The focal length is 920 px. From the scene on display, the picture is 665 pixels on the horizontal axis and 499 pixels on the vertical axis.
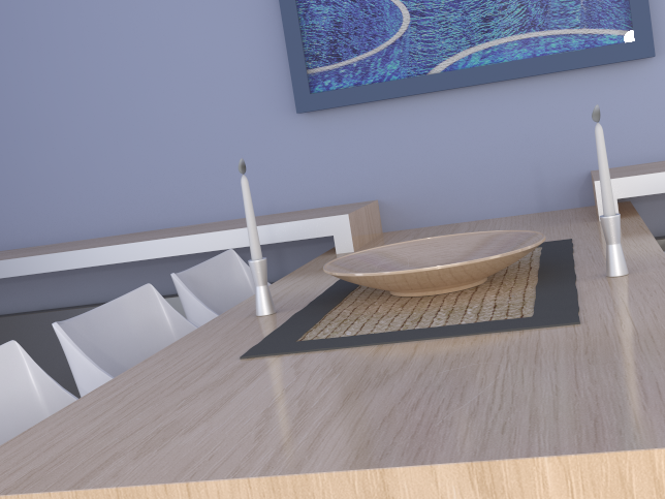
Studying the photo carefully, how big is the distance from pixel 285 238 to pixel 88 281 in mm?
1098

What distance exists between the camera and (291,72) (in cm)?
327

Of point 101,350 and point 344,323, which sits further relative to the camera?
point 101,350

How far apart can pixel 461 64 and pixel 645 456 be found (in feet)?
7.77

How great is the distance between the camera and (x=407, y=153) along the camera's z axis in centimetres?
328

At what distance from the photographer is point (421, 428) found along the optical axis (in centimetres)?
110

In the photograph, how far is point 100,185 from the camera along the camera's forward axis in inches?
142

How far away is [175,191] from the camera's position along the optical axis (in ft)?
11.6

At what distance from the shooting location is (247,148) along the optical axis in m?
3.43

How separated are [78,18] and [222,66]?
1.99ft

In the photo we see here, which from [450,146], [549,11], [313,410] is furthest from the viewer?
[450,146]

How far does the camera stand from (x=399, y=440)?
3.50 feet

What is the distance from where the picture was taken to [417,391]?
4.11ft

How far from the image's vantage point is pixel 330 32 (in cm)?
322

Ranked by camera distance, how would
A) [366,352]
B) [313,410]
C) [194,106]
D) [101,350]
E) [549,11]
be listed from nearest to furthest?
[313,410] < [366,352] < [101,350] < [549,11] < [194,106]

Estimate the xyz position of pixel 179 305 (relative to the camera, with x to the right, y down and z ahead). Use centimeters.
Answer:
(-58, 21, 351)

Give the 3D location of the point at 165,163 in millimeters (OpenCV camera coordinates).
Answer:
(-635, -328, 3526)

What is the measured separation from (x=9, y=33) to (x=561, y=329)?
9.37 ft

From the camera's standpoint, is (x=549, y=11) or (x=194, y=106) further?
(x=194, y=106)

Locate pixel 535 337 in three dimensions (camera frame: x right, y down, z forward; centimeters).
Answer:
(32, 14, 144)

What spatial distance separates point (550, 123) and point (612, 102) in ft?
0.72

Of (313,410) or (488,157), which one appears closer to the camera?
(313,410)

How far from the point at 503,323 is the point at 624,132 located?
177 centimetres
